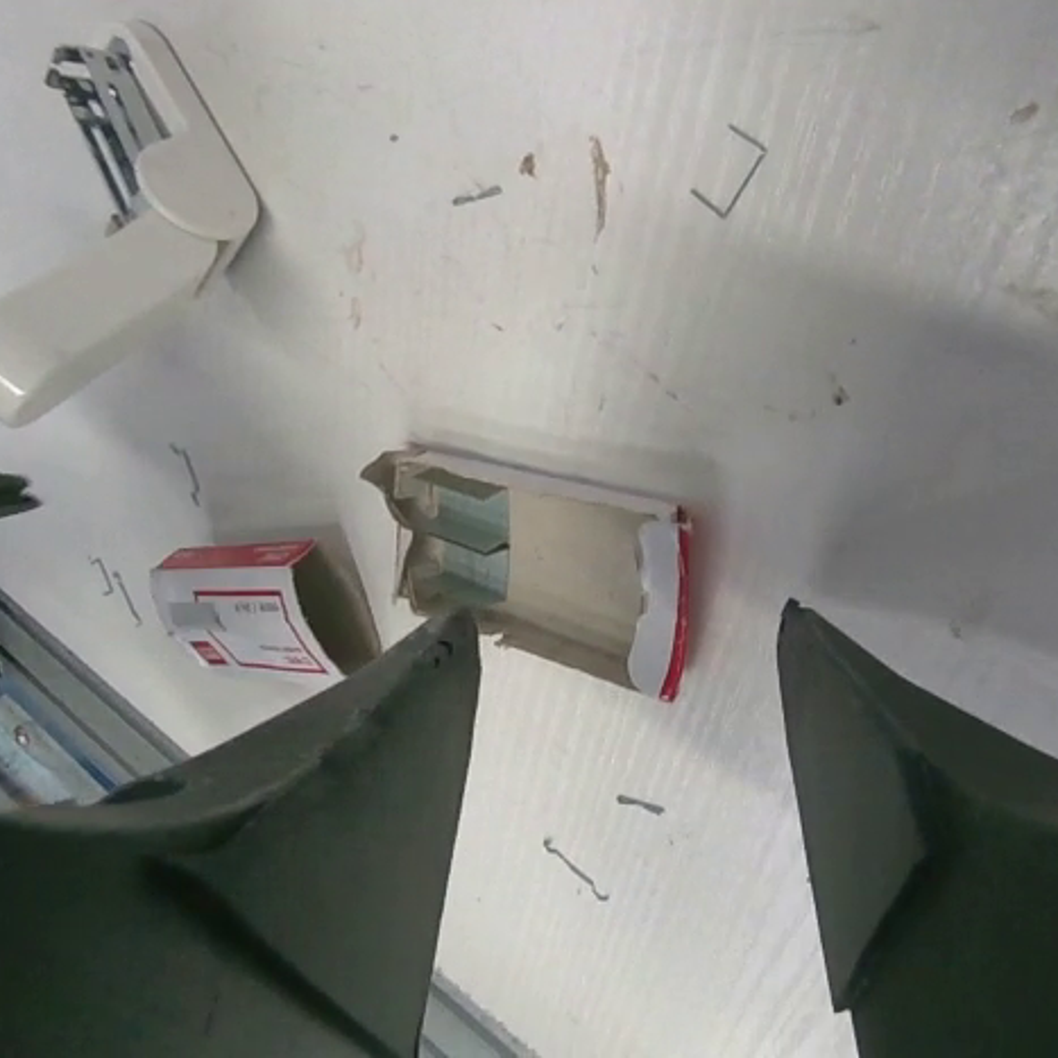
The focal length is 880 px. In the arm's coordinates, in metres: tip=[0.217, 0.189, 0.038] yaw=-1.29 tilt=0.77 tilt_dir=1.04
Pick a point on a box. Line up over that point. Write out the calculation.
Box: at (572, 569)
Spot straight below the gripper: (688, 584)
Offset right in the image ~ -0.030 m
Offset up in the image ~ -0.006 m
Image right, in the arm's axes = (cos(yaw), sin(yaw)) = (cos(-1.29), sin(-1.29)) = (0.277, -0.961)
Image up, in the arm's axes = (-sin(yaw), cos(yaw)) = (0.961, 0.277)
Move = offset right * image right + offset up * image up = -0.030 * (0.277, -0.961) + (-0.006) * (0.961, 0.277) = (-0.014, 0.027) m
Goal = tip + move = (0.217, 0.189) + (-0.014, 0.027) = (0.203, 0.216) m
Length of the move = sqrt((-0.014)**2 + 0.027**2) = 0.030 m
Lined up to begin with (within 0.02 m)? 0.030 >= 0.02, so no
